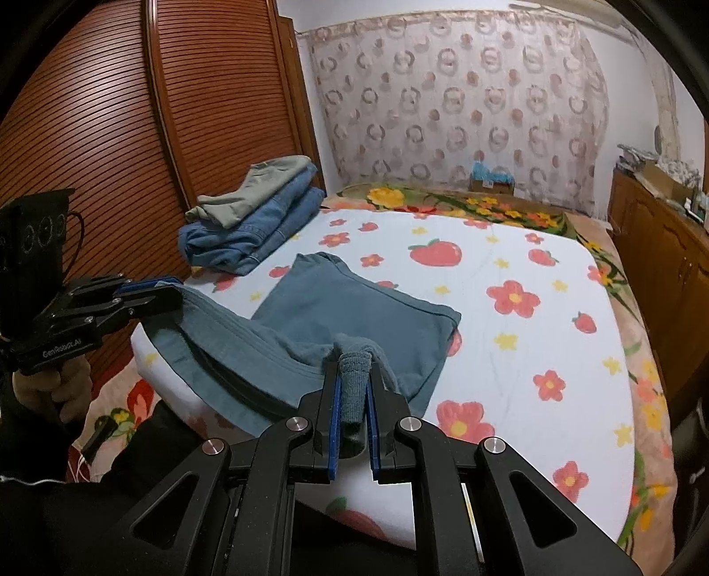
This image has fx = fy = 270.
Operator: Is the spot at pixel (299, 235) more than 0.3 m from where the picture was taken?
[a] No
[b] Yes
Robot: b
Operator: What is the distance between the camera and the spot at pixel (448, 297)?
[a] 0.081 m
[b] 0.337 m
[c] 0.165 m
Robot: b
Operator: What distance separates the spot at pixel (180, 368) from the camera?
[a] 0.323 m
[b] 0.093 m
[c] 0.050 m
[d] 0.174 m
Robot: d
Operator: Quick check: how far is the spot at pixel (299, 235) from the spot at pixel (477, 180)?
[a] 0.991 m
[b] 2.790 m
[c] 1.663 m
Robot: c
